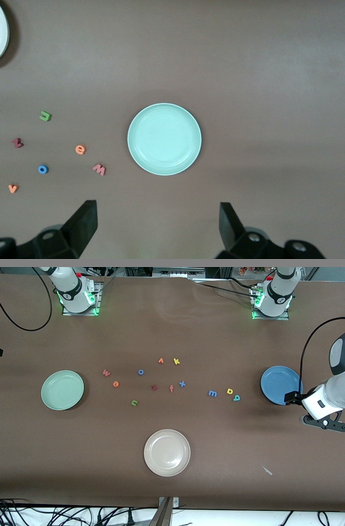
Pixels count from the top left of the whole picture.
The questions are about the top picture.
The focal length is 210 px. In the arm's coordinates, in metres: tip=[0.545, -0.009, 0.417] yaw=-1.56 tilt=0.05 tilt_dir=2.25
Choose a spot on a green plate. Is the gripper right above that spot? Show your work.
Green plate: at (164, 138)
Where the gripper would land: (173, 130)
Error right in the image ≈ -0.026 m
Error up in the image ≈ -0.022 m
Image right, in the arm's axes = (cos(yaw), sin(yaw)) = (cos(-1.56), sin(-1.56)) = (0.011, -1.000)
Image up, in the arm's axes = (-sin(yaw), cos(yaw)) = (1.000, 0.011)
Move = error right · image right + error up · image up = -0.026 · (0.011, -1.000) + (-0.022) · (1.000, 0.011) = (-0.022, 0.026) m
Target = tip + move = (0.545, -0.009) + (-0.022, 0.026) = (0.523, 0.017) m
Length of the move = √((-0.022)² + 0.026²) = 0.034 m
Lined up (within 0.02 m)? 0.034 ≥ 0.02, so no
